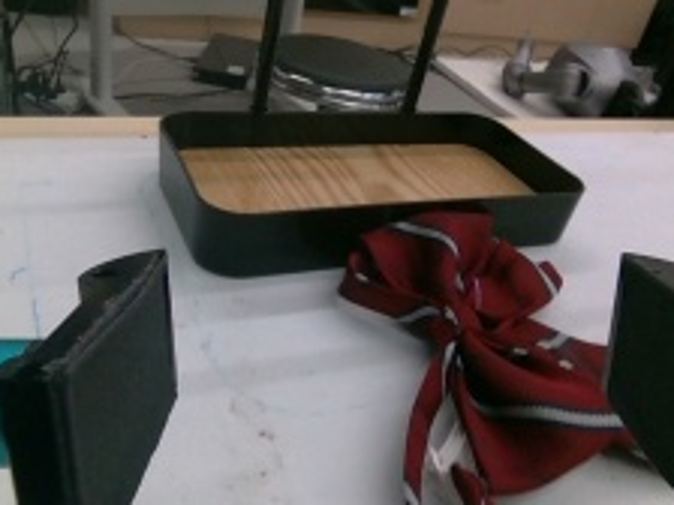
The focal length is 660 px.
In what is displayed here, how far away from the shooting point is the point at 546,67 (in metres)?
2.57

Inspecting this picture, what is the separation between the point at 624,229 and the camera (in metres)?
0.37

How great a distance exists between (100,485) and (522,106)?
2646 millimetres

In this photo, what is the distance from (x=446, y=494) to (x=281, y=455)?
0.05 metres

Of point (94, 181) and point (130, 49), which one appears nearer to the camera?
point (94, 181)

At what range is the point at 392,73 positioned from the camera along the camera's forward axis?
126.6cm

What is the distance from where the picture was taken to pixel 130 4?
171.0 centimetres

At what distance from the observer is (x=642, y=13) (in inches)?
136.83

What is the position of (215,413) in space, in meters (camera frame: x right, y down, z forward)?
(-0.038, 0.051, 0.205)

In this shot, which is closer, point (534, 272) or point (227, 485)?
point (227, 485)

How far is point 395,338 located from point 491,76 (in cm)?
278.9

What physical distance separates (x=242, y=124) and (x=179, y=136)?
0.110 ft

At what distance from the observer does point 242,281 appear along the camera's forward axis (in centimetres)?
26.3

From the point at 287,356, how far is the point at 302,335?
1.3 cm

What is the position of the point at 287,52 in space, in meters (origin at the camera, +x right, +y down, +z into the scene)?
(-0.095, -0.382, 1.254)

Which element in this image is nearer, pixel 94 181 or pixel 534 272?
pixel 534 272

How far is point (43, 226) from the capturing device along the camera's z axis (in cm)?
26.9

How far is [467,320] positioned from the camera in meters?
0.23

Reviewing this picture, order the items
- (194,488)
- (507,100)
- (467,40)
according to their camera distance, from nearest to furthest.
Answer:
(194,488), (507,100), (467,40)

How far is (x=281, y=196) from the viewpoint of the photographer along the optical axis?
308mm

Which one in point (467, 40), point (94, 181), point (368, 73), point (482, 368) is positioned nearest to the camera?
point (482, 368)

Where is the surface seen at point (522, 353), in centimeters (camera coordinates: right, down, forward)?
(6.1, 3.3, 21.5)

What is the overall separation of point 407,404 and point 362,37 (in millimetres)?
2877
